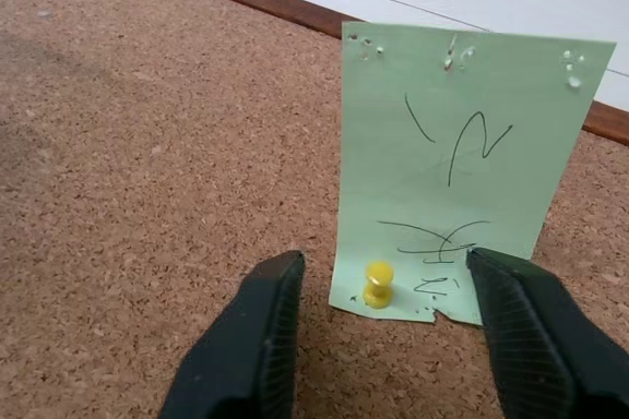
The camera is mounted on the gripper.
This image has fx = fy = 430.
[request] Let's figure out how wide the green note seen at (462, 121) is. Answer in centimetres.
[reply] 5.3 centimetres
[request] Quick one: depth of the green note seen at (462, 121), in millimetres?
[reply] 98 millimetres
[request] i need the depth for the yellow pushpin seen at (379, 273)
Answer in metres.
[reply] 0.104 metres
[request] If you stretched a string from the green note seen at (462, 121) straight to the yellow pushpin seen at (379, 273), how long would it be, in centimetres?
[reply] 4.0 centimetres
